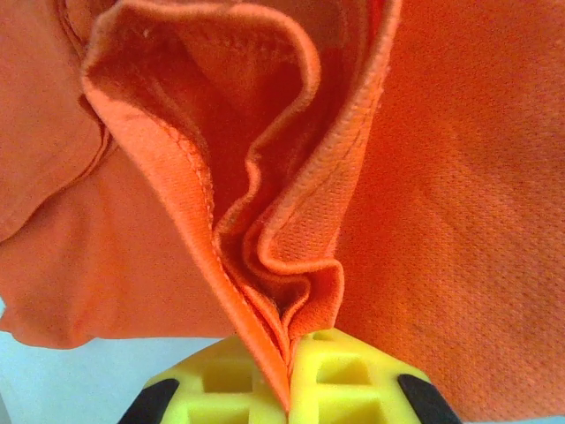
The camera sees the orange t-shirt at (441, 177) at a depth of 11cm.
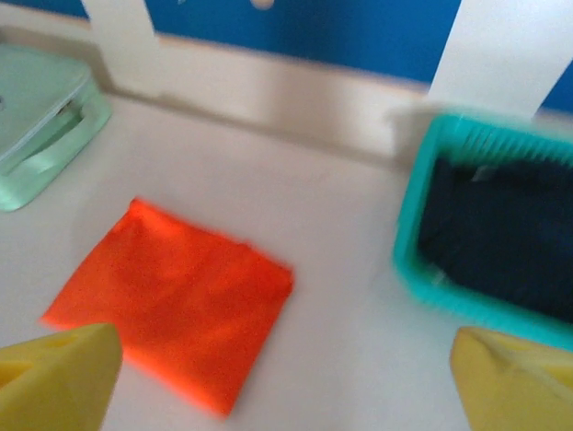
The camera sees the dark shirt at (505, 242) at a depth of 40cm.
